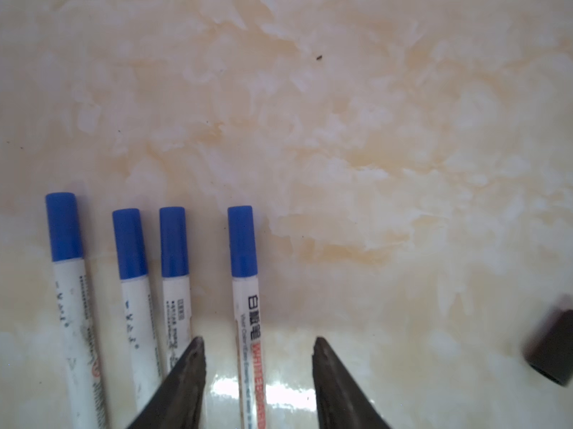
Quick check: how far is the spot at pixel (510, 114) from the spot at pixel (107, 104)?
[A] 119 mm
[B] 62 mm
[C] 32 mm
[D] 229 mm

[D] 229 mm

Of the two, the spot at pixel (107, 104) and the spot at pixel (515, 103), which is closest to the camera?
[A] the spot at pixel (515, 103)
[B] the spot at pixel (107, 104)

[B] the spot at pixel (107, 104)

does the camera sit more than 83 mm from the spot at pixel (510, 114)
[A] Yes
[B] No

[A] Yes

Are the camera and the spot at pixel (56, 100) separated by more than 58 mm?
[A] No
[B] Yes

[B] Yes

